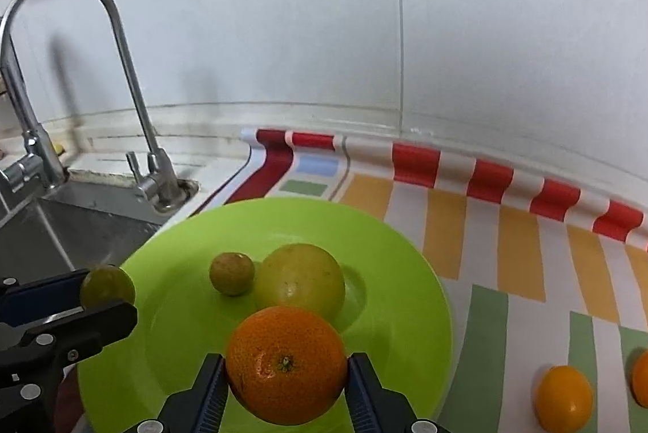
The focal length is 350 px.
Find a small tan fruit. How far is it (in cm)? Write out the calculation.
Location: (231, 272)
Edges: (232, 252), (232, 296)
Size in the image = 296 − 252 = 44 px
Physical size ≈ 2.7 cm
Distance = focal length × physical size / size in the image = 350 × 2.7 / 44 = 21.5 cm
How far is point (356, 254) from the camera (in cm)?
22.9
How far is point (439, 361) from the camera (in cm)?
15.9
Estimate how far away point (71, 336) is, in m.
0.12
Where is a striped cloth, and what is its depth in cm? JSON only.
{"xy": [552, 272], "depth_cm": 20.9}
